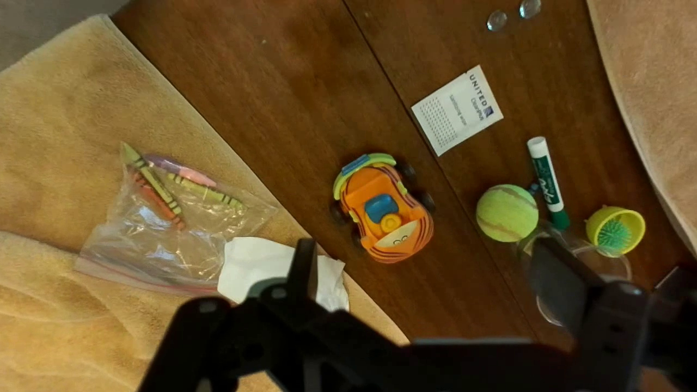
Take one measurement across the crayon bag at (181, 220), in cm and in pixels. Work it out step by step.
Real size ≈ 13.2 cm
Endpoints: (155, 289), (200, 173)
Size in pixels = sqrt((200 - 155)^2 + (289 - 173)^2) = 124 px
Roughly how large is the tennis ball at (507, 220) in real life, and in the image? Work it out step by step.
Real size ≈ 6.2 cm
Endpoints: (507, 184), (507, 242)
Size in pixels = 242 - 184 = 58 px
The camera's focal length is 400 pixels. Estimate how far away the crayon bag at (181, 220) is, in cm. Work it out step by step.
Depth = focal length * real size / size in pixels = 400 * 13.2 / 124 = 42.6 cm
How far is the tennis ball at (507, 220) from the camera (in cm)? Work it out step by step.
Depth = focal length * real size / size in pixels = 400 * 6.2 / 58 = 42.8 cm
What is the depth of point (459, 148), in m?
0.436
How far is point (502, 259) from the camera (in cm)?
49.6
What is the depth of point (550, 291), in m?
0.145
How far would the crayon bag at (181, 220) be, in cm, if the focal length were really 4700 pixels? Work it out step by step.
Depth = focal length * real size / size in pixels = 4700 * 13.2 / 124 = 500.3 cm
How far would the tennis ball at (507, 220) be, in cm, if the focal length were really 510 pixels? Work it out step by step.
Depth = focal length * real size / size in pixels = 510 * 6.2 / 58 = 54.5 cm
